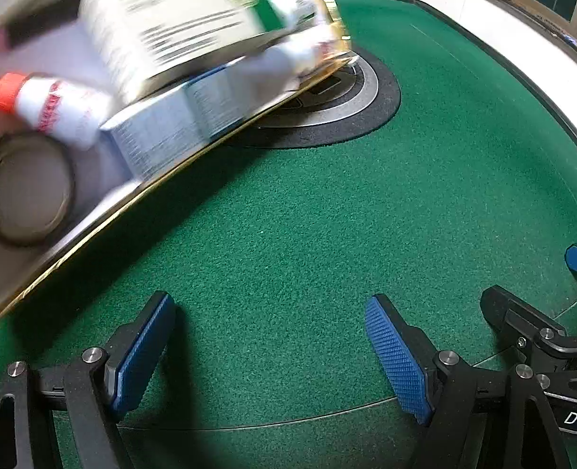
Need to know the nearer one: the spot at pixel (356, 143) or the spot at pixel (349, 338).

spot at pixel (349, 338)

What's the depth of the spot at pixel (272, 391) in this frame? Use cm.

10.9

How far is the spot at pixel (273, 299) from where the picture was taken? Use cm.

13.0

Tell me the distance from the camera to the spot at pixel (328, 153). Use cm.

17.6

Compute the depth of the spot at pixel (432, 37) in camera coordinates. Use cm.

33.3

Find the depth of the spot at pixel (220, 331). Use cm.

12.1

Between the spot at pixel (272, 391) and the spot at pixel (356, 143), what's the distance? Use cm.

15.2

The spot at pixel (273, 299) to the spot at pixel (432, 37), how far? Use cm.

44.8

